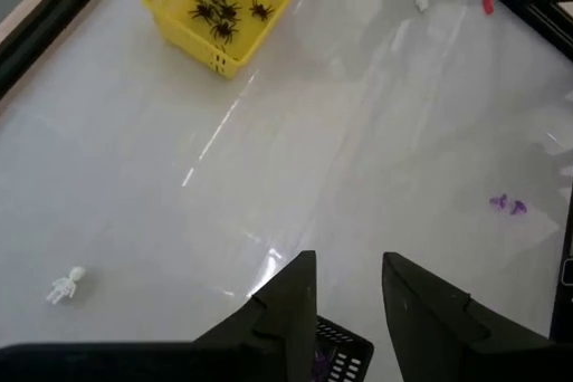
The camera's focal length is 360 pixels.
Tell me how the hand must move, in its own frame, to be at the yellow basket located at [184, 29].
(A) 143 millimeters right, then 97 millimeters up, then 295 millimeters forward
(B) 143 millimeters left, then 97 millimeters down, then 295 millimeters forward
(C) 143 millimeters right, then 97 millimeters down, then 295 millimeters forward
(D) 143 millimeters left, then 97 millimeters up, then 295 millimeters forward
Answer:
(D) 143 millimeters left, then 97 millimeters up, then 295 millimeters forward
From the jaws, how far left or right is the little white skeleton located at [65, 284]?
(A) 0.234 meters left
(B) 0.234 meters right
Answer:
(A) 0.234 meters left
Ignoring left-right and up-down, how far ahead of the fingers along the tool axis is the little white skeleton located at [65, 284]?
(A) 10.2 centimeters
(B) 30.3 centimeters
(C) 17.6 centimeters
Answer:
(C) 17.6 centimeters
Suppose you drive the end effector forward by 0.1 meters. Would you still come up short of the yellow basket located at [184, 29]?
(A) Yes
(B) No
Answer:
(A) Yes
